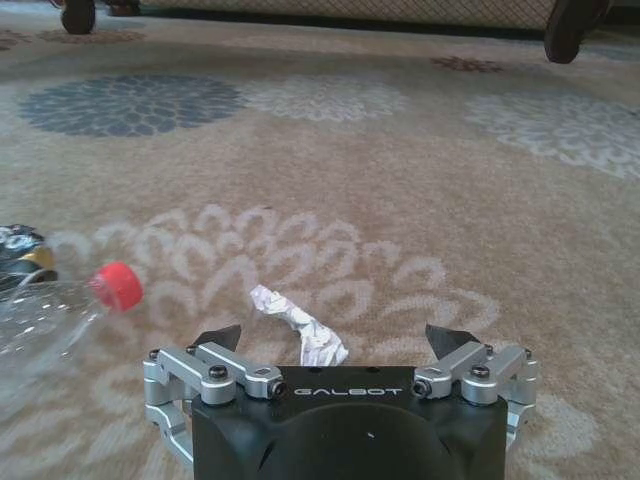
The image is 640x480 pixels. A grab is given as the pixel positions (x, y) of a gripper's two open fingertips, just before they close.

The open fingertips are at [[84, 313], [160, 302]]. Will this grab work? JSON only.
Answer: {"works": true}

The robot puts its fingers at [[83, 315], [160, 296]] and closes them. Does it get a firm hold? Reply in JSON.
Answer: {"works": true}

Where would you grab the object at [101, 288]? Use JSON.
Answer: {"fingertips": [[84, 320], [160, 295]]}

